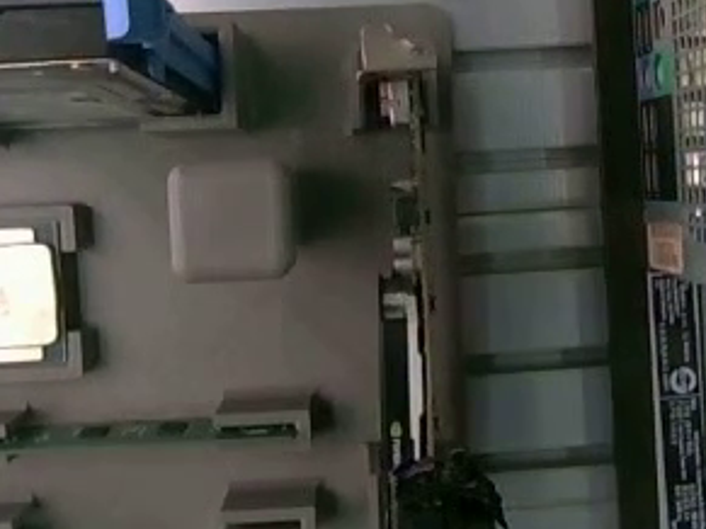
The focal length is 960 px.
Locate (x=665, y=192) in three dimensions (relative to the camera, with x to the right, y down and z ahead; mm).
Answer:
(109, -25, 328)

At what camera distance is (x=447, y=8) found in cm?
36.8

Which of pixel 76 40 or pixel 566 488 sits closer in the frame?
pixel 76 40

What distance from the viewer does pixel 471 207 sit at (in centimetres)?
37.5

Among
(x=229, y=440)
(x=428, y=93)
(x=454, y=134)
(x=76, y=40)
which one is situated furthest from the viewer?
(x=454, y=134)

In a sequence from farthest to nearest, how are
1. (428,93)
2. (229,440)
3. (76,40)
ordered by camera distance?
(229,440)
(428,93)
(76,40)

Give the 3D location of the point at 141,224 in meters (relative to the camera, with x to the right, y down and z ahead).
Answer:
(-0.081, -0.016, 0.370)

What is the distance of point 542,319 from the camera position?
1.240ft

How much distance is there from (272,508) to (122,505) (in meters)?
0.063

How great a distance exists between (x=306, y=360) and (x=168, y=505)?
0.077m

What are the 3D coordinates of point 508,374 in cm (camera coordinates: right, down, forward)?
(6.2, 4.4, 38.0)

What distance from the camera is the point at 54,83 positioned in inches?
9.59

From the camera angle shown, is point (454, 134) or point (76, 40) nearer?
point (76, 40)

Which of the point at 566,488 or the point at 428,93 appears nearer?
the point at 428,93

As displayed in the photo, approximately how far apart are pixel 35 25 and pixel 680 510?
288 mm

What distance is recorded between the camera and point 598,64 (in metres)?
0.352

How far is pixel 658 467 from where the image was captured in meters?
0.365

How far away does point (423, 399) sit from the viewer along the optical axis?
0.981 feet

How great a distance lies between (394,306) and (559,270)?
0.103 meters

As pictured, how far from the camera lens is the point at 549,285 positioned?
0.377 m

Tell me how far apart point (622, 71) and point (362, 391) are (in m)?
0.157

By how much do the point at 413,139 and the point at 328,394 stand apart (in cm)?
12.5

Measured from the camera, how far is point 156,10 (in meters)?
0.222
